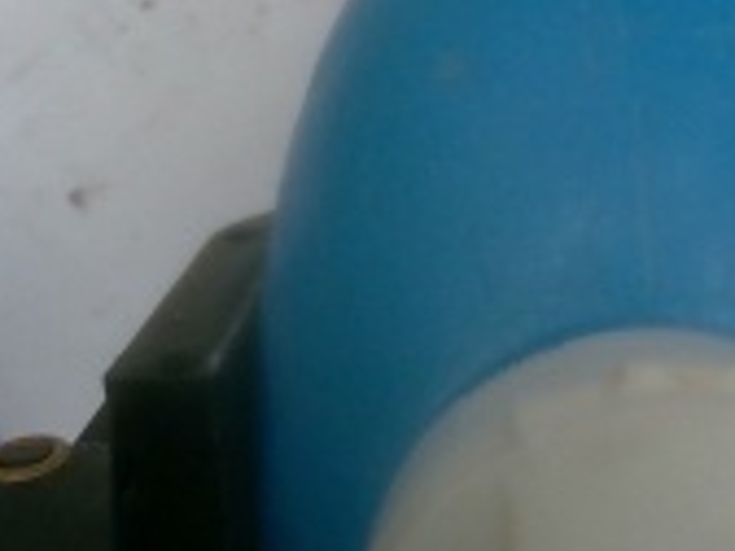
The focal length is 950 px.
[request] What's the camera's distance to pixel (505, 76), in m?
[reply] Its depth is about 0.08m.
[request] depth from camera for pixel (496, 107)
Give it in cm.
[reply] Approximately 8cm.
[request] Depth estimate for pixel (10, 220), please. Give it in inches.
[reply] Roughly 14in from the viewpoint.
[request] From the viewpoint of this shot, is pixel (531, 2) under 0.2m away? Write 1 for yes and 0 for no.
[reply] 1
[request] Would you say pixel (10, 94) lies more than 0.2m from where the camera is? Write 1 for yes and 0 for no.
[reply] 1
